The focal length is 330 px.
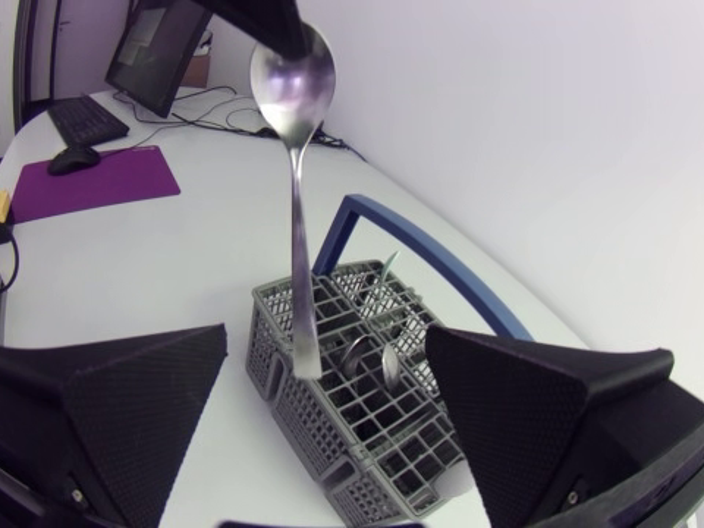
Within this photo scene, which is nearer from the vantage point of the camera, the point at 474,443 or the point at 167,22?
the point at 474,443

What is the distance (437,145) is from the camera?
0.774m

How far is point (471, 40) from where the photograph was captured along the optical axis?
24.27 inches

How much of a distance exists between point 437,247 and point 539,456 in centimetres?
16.9

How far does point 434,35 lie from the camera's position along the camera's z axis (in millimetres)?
678

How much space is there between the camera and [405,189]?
88.0 cm

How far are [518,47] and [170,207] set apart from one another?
77.2cm

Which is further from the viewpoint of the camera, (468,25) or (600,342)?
(468,25)

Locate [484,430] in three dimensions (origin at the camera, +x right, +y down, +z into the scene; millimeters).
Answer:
(33, 40, 69)

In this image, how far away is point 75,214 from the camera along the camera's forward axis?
408 mm

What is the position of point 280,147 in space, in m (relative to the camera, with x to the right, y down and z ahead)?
(-0.193, -0.320, 0.861)

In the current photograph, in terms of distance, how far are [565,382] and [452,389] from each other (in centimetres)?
4.4

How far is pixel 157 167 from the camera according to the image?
23.22 inches

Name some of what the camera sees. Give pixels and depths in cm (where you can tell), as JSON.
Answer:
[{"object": "spoon", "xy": [295, 220]}, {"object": "basket", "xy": [379, 404], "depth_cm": 22.3}]

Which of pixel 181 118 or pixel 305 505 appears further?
pixel 181 118

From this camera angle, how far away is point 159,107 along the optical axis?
2.156 ft

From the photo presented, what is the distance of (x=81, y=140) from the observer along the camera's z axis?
552mm

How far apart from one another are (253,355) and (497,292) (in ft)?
1.618
